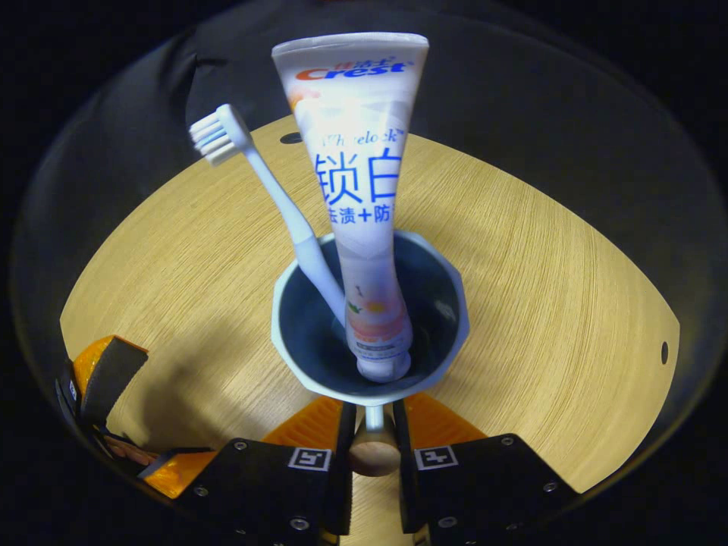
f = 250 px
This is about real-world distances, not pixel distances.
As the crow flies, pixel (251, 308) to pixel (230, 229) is 14.6 centimetres.
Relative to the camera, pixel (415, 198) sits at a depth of 33.5 centimetres.
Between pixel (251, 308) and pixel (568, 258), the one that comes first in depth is pixel (251, 308).
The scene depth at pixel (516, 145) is 25.7 centimetres.
